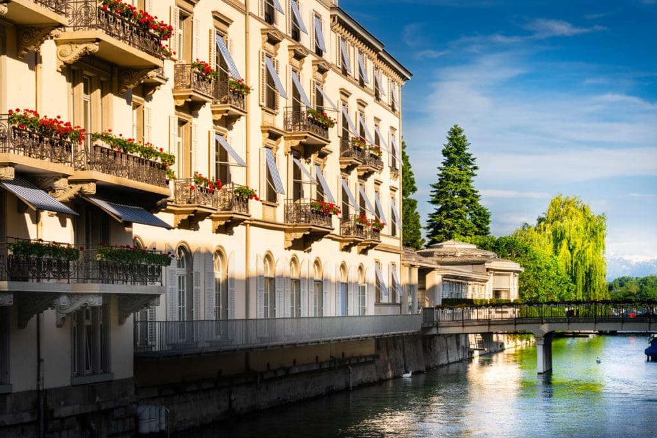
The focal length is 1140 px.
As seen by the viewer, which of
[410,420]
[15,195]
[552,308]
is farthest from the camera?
[552,308]

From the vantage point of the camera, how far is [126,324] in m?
29.2

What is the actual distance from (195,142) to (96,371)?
9926mm

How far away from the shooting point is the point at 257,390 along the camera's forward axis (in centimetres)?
3970

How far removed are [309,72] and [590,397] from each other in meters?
18.2

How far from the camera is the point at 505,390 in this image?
2044 inches

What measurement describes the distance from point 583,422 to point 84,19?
2236 centimetres

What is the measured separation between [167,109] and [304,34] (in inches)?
576

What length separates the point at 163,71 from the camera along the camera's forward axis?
3325cm

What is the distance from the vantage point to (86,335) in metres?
27.5

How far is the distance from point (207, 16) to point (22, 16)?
43.5 ft

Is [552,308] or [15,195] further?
[552,308]

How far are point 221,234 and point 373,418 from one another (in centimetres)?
866

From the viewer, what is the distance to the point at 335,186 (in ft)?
168

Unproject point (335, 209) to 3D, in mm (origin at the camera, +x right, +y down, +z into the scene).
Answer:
(302, -394, 46218)

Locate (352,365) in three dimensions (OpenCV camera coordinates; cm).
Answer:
(106, 657, 5116)

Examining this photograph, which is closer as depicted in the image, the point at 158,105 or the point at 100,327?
the point at 100,327

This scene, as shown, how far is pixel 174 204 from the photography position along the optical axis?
33.6 meters

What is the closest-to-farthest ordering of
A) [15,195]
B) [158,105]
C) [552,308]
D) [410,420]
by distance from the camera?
[15,195], [158,105], [410,420], [552,308]

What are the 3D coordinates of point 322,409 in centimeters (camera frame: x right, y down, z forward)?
(-23, 702, 4201)

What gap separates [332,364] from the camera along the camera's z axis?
48507 millimetres

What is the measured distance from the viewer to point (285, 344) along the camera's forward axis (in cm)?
4044

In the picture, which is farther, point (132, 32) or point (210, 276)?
point (210, 276)
